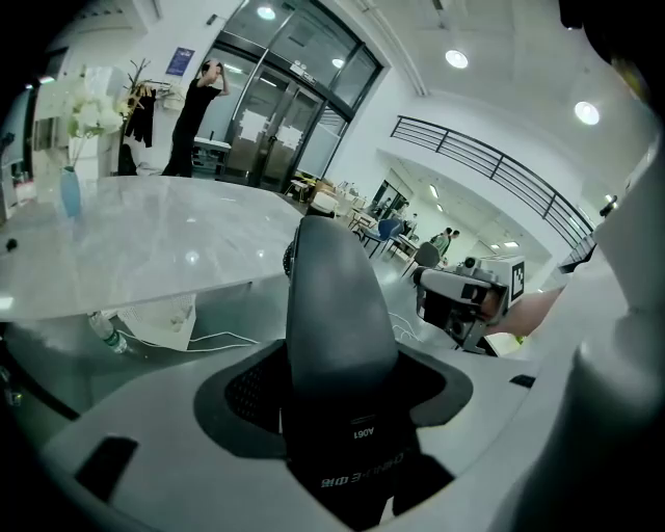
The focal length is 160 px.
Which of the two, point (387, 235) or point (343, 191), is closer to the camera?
point (387, 235)

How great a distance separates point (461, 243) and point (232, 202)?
5868mm

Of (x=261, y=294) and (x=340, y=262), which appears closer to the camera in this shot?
(x=340, y=262)

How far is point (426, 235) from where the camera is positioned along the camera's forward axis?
4.82m

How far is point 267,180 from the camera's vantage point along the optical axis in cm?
305.1

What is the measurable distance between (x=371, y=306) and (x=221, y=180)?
11.807 ft

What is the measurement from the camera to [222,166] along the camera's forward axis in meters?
2.26

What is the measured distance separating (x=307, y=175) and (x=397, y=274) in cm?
311.9

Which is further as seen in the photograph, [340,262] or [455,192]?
[455,192]

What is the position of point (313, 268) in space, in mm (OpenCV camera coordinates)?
(-14, 2, 105)

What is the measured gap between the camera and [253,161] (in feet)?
8.55

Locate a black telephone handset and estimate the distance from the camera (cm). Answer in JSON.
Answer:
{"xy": [335, 301], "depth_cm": 9.6}

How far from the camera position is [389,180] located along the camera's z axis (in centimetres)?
466.2

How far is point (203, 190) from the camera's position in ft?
1.52

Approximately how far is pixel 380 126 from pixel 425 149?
1339 millimetres

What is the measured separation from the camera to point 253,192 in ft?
2.18

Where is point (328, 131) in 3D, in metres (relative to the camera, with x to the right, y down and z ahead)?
(-0.115, -3.212, 3.088)

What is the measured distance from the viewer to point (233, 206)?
0.47m
